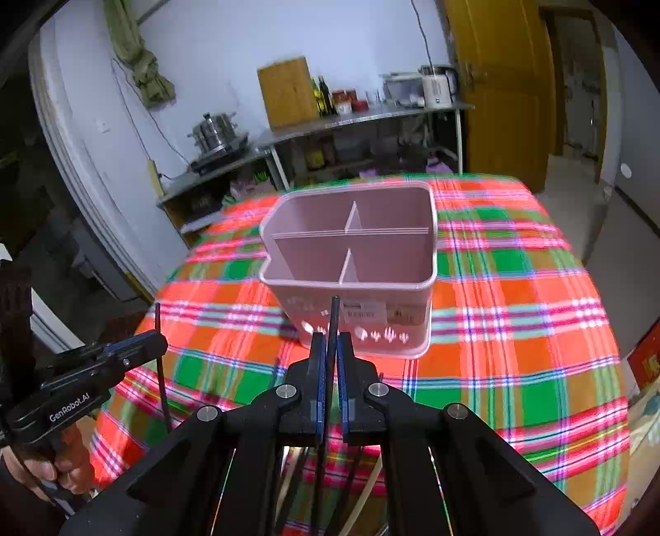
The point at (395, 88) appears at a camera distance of 115.6 centimetres.
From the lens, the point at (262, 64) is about 113.1 centimetres away.
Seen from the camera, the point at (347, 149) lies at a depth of 146.8 centimetres.
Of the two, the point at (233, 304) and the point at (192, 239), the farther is the point at (192, 239).
